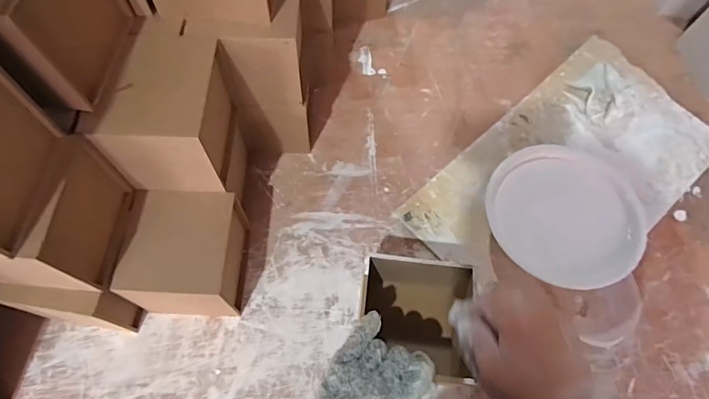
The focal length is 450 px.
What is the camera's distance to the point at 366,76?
68.1cm

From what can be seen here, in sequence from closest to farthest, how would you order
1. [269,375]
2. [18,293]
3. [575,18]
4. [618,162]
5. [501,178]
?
[18,293] < [269,375] < [501,178] < [618,162] < [575,18]

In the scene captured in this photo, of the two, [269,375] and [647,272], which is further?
[647,272]

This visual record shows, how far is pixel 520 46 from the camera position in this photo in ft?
2.33

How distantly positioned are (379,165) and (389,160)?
0.053 ft

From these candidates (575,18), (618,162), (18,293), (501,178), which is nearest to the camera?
(18,293)

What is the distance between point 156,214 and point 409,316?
0.31m

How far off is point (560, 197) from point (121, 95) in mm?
488

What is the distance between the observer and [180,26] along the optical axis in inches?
16.63

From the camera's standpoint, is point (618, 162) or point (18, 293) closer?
point (18, 293)

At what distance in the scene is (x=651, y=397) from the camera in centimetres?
51.5

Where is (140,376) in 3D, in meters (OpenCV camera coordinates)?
(-0.245, 0.203, 0.505)

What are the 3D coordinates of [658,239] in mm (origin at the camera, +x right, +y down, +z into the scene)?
(379, 50, 591)

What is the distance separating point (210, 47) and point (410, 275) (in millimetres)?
335

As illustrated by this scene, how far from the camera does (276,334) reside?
525mm

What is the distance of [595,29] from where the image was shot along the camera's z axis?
723 millimetres

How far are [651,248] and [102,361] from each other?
0.68m

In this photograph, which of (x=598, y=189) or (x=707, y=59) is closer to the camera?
(x=598, y=189)

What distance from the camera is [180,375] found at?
506 mm

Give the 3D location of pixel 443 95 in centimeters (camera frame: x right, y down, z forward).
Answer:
(12.7, -15.1, 66.6)

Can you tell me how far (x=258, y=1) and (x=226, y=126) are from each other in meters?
0.14

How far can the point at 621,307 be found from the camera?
1.810 feet

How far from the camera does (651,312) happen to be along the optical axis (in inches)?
21.63
